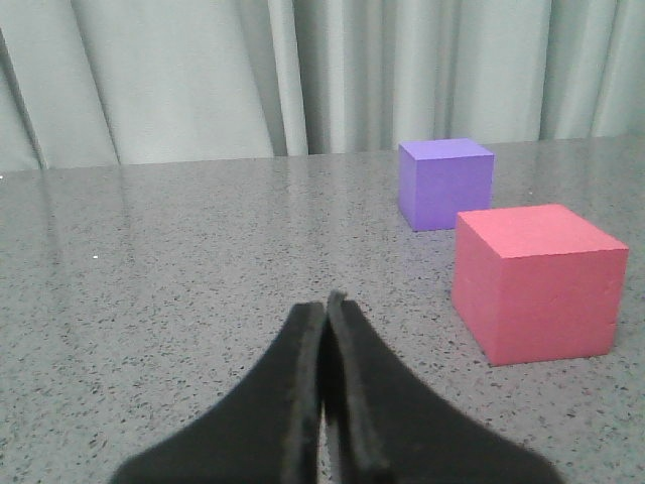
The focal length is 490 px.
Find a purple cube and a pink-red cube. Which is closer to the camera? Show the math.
Purple cube: at (444, 173), depth ≈ 38.0 cm
Pink-red cube: at (540, 272), depth ≈ 22.4 cm
Depths: 22.4 < 38.0
Closer: pink-red cube
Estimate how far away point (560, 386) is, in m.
0.226
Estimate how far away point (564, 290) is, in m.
0.228
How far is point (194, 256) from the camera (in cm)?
37.3
